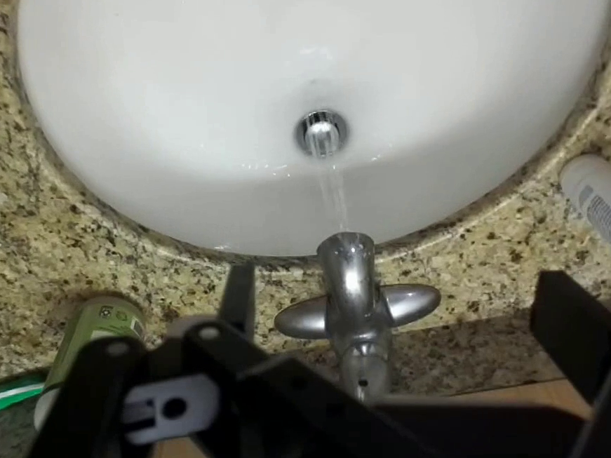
How far is the spot at column 21, row 373 from me, looking through this camera? [cm]
Answer:
Approximately 54.1 centimetres
Find how much deeper the spot at column 553, row 248 is than the spot at column 108, row 362 in this image. [cm]
Answer:
Approximately 37.4 centimetres
what is distance of the spot at column 309, row 162 to the camera
[cm]
Answer:
Approximately 42.1 centimetres
